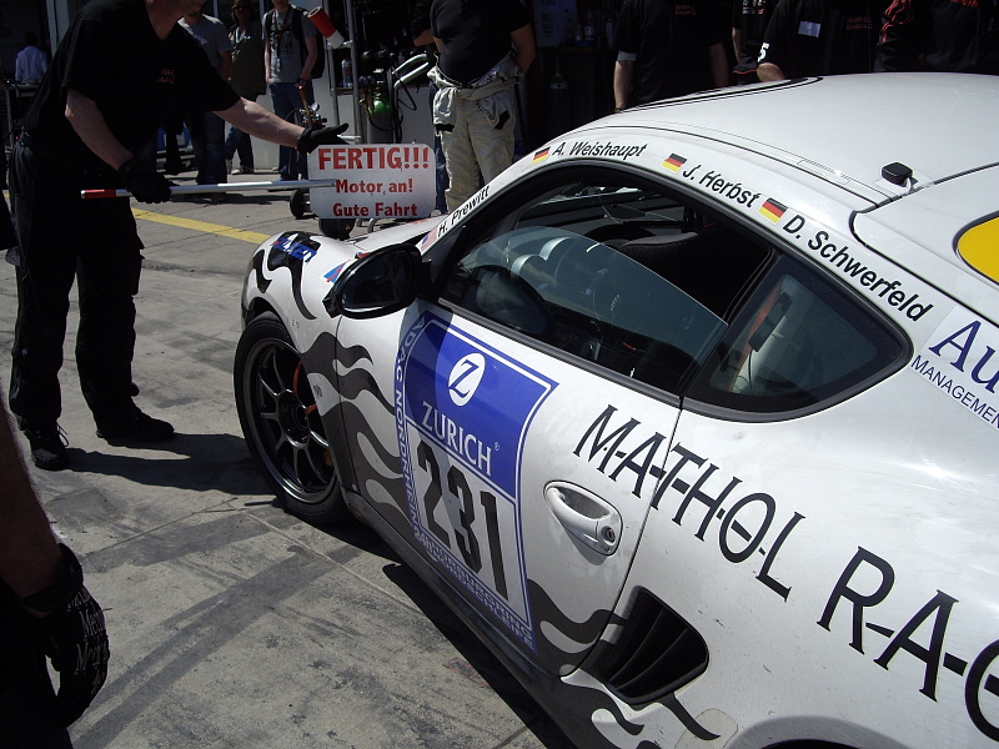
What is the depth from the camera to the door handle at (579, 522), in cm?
170.6
